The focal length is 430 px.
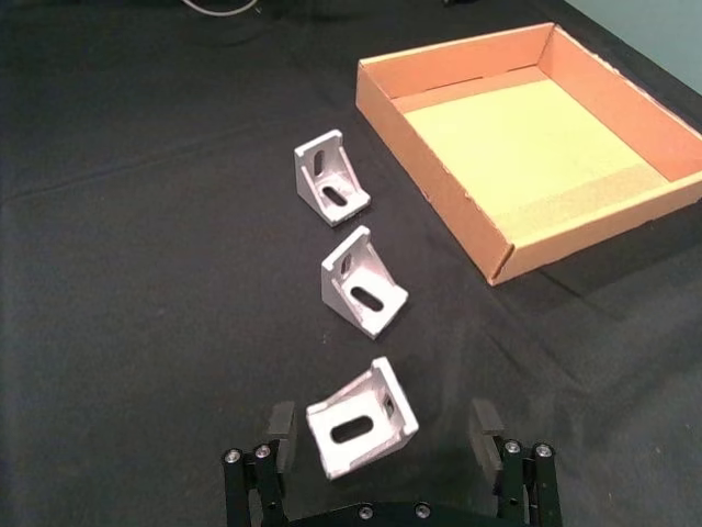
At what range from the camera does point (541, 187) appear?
1.072 ft

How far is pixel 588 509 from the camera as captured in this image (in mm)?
207

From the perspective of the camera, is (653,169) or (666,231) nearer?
(666,231)

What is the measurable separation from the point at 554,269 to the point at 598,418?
0.318ft

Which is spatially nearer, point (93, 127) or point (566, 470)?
point (566, 470)

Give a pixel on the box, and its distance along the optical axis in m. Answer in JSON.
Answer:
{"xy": [527, 148], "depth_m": 0.352}

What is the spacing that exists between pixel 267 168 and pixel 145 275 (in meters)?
0.116

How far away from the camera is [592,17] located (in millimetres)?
494

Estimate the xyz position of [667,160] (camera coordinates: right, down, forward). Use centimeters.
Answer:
(25.3, -8.3, 34.2)

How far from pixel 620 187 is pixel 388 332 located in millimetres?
229

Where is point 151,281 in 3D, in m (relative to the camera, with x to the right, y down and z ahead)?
(-0.120, 0.010, 0.262)

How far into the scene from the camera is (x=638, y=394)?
0.241 meters

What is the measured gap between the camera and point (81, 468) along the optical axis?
0.204 meters

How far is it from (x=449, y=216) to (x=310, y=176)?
0.098 m

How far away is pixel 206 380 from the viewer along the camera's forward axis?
23.0 cm

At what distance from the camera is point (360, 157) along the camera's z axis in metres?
0.333

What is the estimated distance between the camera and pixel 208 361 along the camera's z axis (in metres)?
0.236

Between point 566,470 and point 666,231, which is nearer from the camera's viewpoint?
point 566,470
